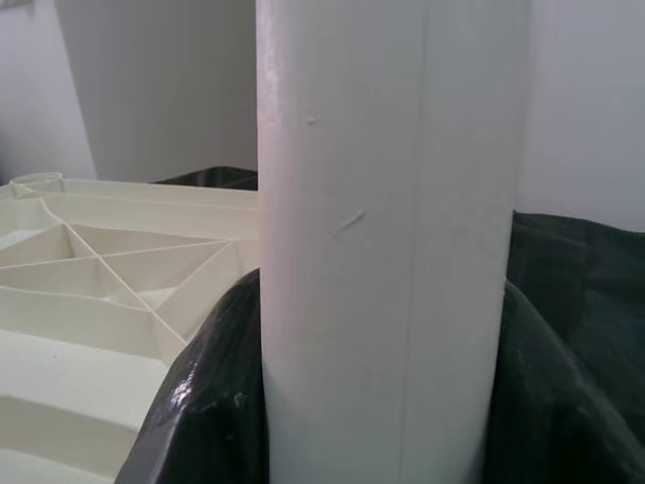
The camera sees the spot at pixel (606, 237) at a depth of 44 centimeters.
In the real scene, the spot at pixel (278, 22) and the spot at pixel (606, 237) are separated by 50 centimeters, point to point.
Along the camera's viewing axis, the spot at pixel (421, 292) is 6 centimeters out.
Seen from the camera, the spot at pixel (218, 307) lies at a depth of 7 centimeters.
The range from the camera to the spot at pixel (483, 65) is 5 centimeters.
